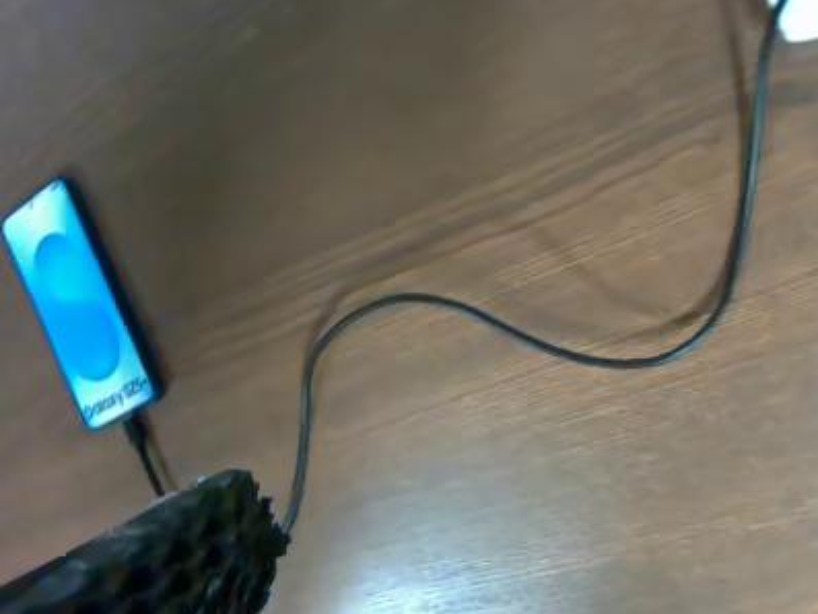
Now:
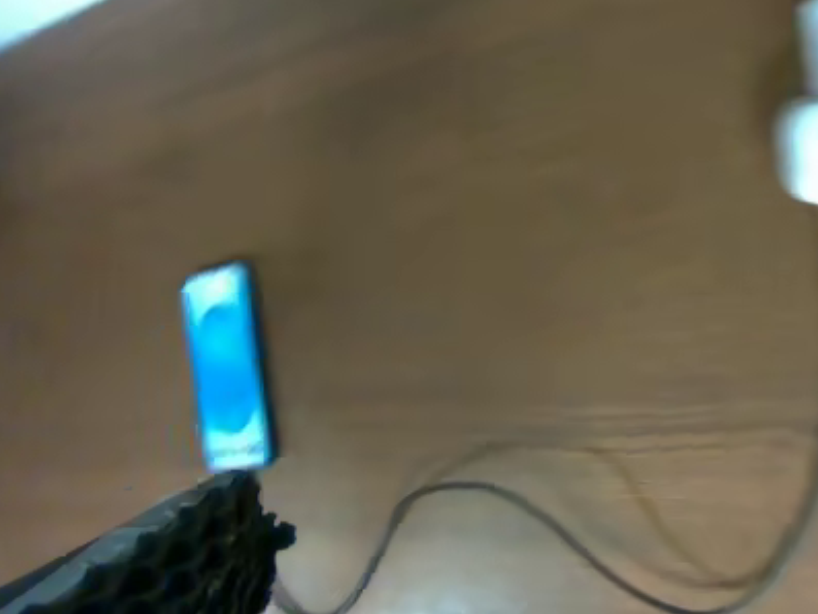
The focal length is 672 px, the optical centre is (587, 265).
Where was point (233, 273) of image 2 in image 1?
[55, 193]
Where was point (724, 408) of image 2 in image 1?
[638, 123]
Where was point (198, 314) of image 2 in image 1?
[29, 252]
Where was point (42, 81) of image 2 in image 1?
out of view
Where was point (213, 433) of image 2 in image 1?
[83, 386]
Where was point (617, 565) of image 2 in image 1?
[570, 351]
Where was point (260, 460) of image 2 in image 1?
[146, 397]
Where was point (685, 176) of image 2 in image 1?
out of view
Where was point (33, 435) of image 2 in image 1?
out of view
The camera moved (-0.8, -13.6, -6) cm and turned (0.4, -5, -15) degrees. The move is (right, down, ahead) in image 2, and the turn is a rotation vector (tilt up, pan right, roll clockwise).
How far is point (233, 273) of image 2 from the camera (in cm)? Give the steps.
In image 1: (55, 193)
Lens distortion: too large to triangulate
Depth by eye ≈ 52.3 cm
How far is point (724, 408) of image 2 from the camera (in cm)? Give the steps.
In image 1: (638, 123)
Lens distortion: small
Without the rotation = (638, 123) rotated by (-0.4, 5, 15) degrees = (732, 152)
Parallax in y = 152 - 408 = -256 px
Pixels from centre = 152 - 265 = -113 px
Depth = (focal length × move down - pixels from centre × move ahead) / parallax = (672 × (-13.6) - (-113) × (-6)) / (-256) = (-9139.2 - 678) / (-256) = -9817.2 / (-256) = 38.3 cm
